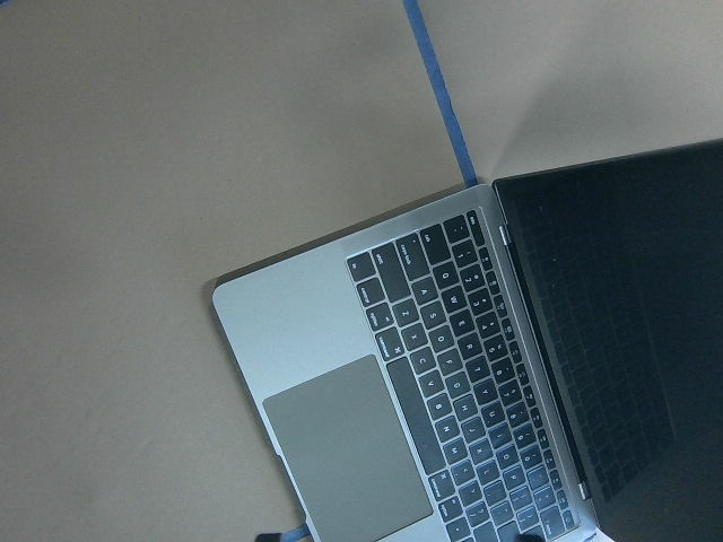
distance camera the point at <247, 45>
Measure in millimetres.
340 millimetres
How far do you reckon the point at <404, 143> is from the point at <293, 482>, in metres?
0.254 metres
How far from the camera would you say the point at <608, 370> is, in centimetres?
35.8 centimetres
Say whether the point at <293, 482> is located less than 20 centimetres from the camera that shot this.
No
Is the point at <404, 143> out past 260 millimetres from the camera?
Yes
